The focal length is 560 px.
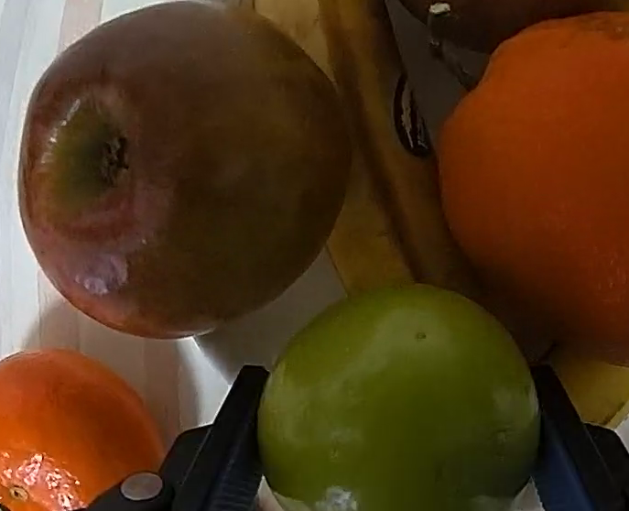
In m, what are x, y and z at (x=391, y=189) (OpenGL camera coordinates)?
(0.017, 0.015, -0.122)

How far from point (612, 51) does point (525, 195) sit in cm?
3.1

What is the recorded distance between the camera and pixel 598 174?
0.082 metres

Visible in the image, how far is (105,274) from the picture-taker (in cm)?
8.6

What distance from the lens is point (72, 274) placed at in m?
0.088

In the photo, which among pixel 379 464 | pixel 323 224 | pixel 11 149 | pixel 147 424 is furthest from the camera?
pixel 11 149

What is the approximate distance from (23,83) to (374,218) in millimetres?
138

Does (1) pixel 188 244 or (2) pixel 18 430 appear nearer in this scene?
(1) pixel 188 244

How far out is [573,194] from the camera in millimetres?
84

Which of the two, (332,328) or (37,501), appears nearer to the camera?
(332,328)

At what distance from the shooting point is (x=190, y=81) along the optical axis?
83 mm

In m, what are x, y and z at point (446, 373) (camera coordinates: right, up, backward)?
(0.020, -0.018, -0.084)

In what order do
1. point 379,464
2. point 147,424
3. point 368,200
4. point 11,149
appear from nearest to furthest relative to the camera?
point 379,464
point 368,200
point 147,424
point 11,149

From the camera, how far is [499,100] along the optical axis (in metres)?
0.095

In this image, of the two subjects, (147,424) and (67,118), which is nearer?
(67,118)

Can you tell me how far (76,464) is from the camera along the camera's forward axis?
0.123 metres

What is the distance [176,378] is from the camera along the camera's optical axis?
17.0 cm

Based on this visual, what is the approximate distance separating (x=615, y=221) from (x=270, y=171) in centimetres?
5.6

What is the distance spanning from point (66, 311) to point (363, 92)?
11.9 cm

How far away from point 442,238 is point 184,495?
0.078 metres

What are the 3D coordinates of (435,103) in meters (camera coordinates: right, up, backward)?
(0.029, 0.037, -0.130)

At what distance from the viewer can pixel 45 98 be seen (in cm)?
8.6

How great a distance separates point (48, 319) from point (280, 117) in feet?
0.410
